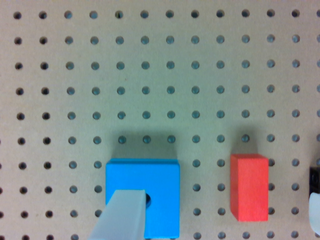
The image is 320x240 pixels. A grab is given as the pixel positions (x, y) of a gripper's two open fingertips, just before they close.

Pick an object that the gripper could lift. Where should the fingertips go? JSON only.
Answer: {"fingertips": [[220, 183], [271, 183]]}

